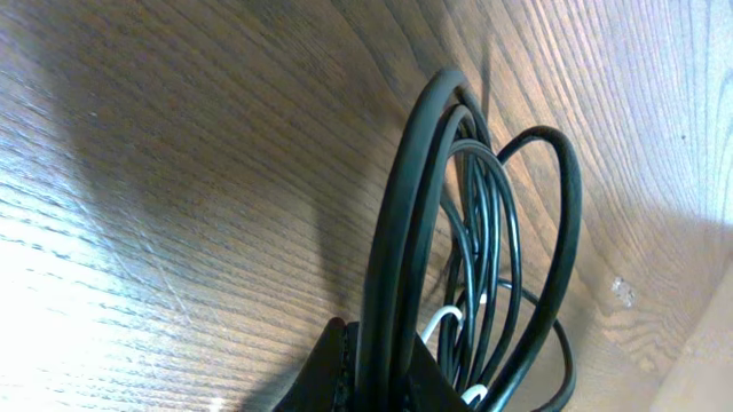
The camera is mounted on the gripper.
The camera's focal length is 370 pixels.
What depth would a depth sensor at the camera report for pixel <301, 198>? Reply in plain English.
Pixel <301, 198> appears at a camera distance of 5.0 in.

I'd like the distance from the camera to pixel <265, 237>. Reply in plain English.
Pixel <265, 237> is at a depth of 4.9 in.

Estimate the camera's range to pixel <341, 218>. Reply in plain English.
The depth of pixel <341, 218> is 5.5 in.

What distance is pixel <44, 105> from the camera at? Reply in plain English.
Seen from the camera, pixel <44, 105> lies at a depth of 3.3 in.

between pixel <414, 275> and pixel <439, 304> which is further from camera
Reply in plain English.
Checking pixel <414, 275> against pixel <439, 304>, the farther from the camera turns out to be pixel <439, 304>.

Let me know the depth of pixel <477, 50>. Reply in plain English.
The image puts pixel <477, 50> at a depth of 6.0 in.

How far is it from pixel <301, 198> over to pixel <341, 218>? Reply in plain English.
The distance from pixel <301, 198> to pixel <341, 218> is 0.8 in.

